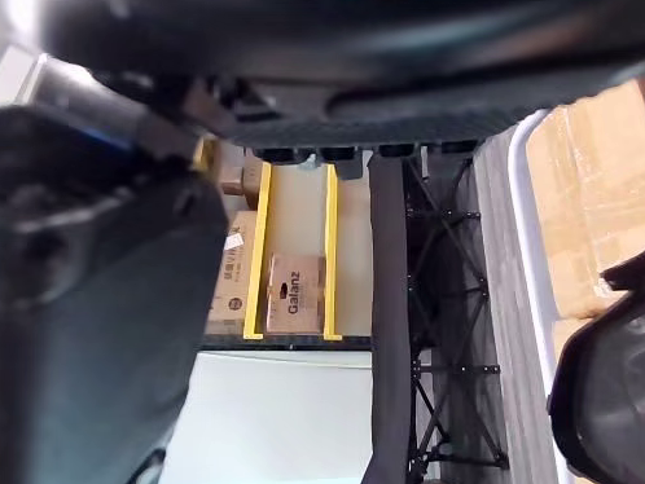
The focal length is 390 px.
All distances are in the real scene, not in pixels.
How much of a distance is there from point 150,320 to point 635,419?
32.9 cm

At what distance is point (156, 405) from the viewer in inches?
2.82

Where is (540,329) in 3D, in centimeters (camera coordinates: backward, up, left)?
(-41.2, -9.3, -23.1)

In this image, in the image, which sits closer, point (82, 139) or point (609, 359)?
point (82, 139)

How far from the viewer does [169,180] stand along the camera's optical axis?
59 mm

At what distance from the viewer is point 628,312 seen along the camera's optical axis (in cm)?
27.3

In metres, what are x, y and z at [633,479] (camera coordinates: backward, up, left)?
(-0.262, -0.162, -0.212)

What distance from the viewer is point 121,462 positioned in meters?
0.069

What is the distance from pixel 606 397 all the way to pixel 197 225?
13.29 inches

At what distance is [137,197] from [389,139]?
0.144 ft

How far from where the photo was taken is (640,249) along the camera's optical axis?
286 mm

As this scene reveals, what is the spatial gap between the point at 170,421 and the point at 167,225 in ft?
0.139

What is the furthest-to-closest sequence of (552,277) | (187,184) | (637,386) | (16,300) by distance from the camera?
(552,277) > (637,386) > (187,184) > (16,300)

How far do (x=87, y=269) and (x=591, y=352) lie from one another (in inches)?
14.11

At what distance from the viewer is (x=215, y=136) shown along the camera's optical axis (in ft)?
0.210

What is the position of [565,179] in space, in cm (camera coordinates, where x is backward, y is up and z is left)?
(-37.3, 6.0, -23.4)

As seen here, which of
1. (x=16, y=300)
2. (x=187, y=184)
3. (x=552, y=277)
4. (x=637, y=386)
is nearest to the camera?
(x=16, y=300)

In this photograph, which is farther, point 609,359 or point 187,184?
point 609,359

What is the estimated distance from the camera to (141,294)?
0.061 metres

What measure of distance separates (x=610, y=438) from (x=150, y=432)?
33.5cm

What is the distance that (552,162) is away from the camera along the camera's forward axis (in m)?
0.391

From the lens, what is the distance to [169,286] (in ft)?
0.220

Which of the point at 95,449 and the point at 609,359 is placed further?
the point at 609,359
